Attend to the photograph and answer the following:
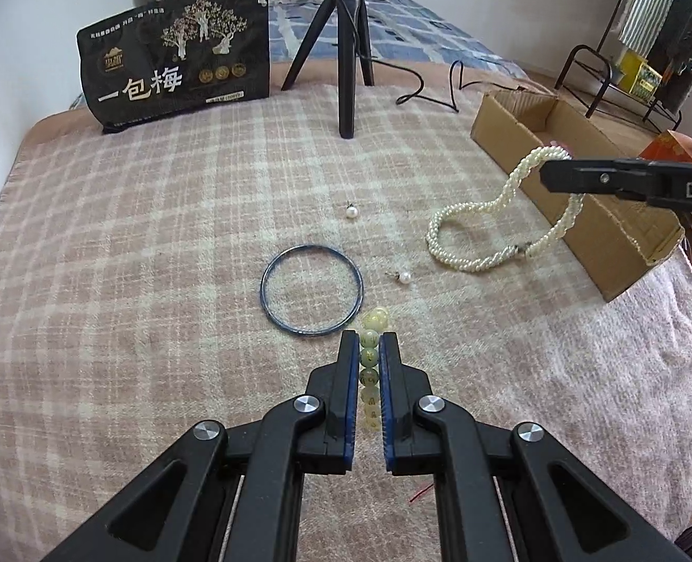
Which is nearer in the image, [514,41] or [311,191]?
[311,191]

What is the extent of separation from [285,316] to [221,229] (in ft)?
0.287

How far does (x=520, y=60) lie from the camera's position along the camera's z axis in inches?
55.58

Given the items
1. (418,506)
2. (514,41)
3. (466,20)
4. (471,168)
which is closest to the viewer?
(418,506)

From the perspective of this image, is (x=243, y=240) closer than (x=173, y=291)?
No

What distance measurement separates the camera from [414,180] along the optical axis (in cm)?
27.6

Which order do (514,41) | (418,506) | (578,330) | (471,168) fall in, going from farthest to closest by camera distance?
(514,41) → (471,168) → (578,330) → (418,506)

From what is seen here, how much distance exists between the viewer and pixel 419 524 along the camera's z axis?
0.141m

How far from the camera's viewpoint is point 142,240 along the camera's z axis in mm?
216

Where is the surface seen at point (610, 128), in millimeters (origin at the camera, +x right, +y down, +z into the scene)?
(1546, -876, 1244)

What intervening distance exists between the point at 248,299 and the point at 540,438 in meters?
0.182

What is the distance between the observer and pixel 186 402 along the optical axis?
0.165 m

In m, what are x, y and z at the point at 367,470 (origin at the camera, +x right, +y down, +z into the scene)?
(0.010, 0.106, 0.157)

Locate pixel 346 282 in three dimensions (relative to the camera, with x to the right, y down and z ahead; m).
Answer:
(0.000, 0.001, 0.217)

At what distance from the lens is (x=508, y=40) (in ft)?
4.247

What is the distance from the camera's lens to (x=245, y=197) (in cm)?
24.7

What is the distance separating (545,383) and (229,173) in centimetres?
30.4

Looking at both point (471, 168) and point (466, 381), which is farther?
point (471, 168)

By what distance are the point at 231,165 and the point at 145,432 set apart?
227 mm

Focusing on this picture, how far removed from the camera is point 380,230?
0.793 feet

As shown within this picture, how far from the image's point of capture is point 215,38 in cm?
25.5

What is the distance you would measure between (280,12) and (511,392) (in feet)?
3.101
